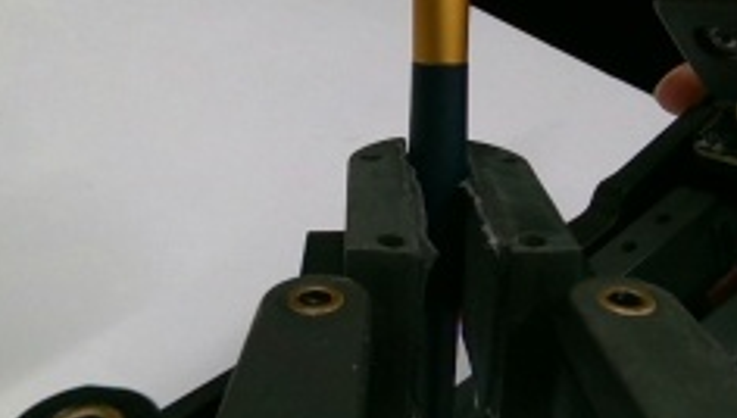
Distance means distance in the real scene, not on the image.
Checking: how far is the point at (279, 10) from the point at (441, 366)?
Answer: The Euclidean distance from the point at (279, 10) to the point at (441, 366) measures 37.6 cm.
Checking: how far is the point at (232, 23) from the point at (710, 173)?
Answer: The Euclidean distance from the point at (232, 23) to the point at (710, 173) measures 32.7 cm.
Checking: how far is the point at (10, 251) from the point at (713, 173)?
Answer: The Euclidean distance from the point at (10, 251) to the point at (713, 173) measures 22.6 cm.
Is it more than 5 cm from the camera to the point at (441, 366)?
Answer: Yes
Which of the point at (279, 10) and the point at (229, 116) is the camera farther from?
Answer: Between the point at (229, 116) and the point at (279, 10), the one that lies farther from the camera is the point at (279, 10).
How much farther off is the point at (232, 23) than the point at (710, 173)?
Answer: Relative to the point at (710, 173), the point at (232, 23) is further back by 26.9 cm.
